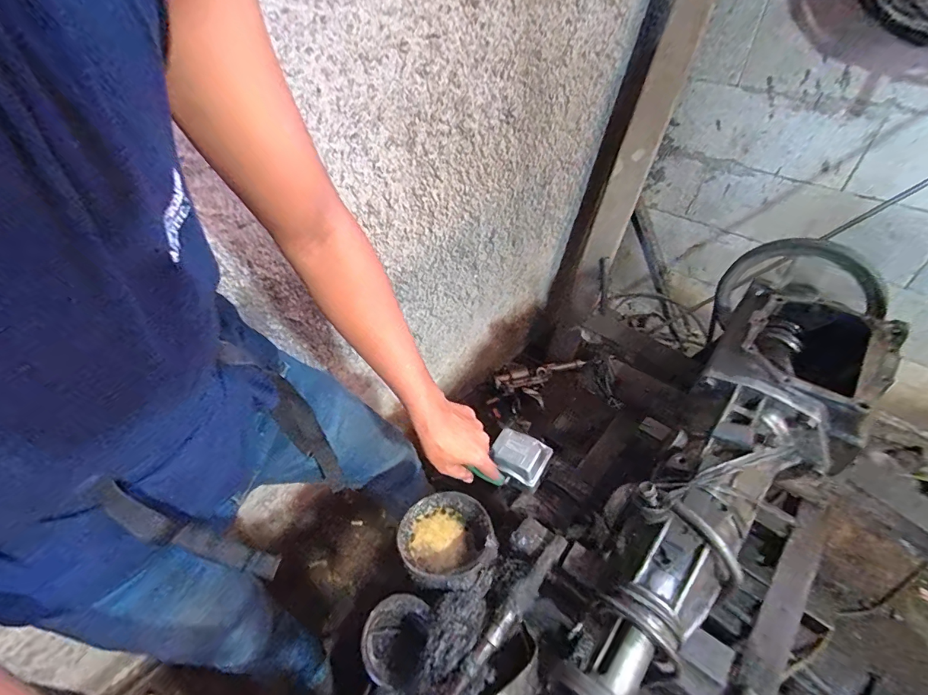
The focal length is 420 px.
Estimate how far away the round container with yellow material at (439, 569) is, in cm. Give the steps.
Endpoints: (396, 541), (497, 541)
True size ≈ 13.0 cm
Size in the image = 497 - 396 = 101 px
Depth = focal length × true size / size in the image = 420 × 13.0 / 101 = 54.1 cm
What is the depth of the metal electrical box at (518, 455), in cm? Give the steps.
Endpoints: (493, 444), (545, 470)
True size ≈ 8.9 cm
Size in the image = √((545 - 493)² + (470 - 444)²) = 58 px
Depth = focal length × true size / size in the image = 420 × 8.9 / 58 = 64.4 cm
